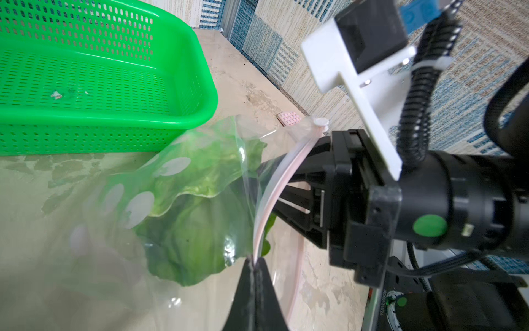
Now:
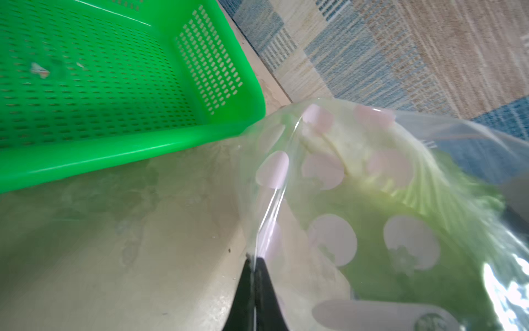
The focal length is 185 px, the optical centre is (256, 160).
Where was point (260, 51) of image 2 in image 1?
[267, 69]
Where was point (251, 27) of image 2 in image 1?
[257, 52]
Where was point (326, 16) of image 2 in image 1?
[319, 17]
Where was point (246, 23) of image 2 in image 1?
[252, 49]
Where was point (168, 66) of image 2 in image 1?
[155, 83]
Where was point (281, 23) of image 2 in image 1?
[281, 39]
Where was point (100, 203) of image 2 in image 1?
[51, 167]
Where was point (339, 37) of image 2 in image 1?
hidden
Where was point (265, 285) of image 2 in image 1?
on the gripper
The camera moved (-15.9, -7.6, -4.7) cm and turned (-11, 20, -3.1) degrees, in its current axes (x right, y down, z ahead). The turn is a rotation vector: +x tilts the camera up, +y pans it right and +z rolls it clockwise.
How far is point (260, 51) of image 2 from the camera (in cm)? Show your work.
Match in image 1: (267, 69)
Lens distortion: small, but non-square pixels can throw off triangulation
Estimated depth ~ 58.2 cm
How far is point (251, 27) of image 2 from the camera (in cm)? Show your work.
Match in image 1: (257, 52)
Lens distortion: small, but non-square pixels can throw off triangulation
Estimated depth ~ 56.1 cm
